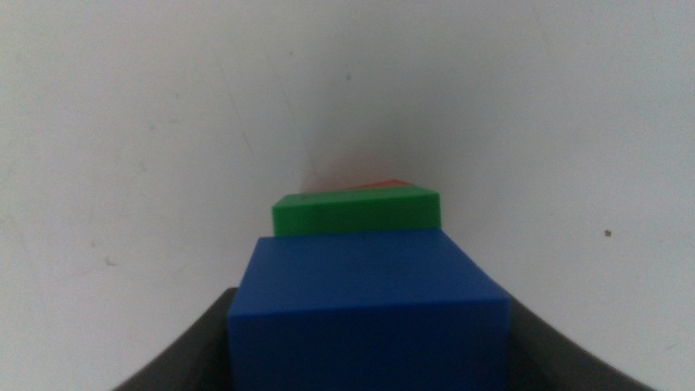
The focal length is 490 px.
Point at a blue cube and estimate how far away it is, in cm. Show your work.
Position in the image: (370, 311)
Endpoints: (230, 310), (509, 310)
Size in the image = 509 - 230 = 279 px
Actual size ≈ 5.7 cm
Depth = focal length * actual size / size in the image = 490 * 5.7 / 279 = 10.0 cm
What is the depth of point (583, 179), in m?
0.24
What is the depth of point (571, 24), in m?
0.24
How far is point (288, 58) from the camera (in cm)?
23.6
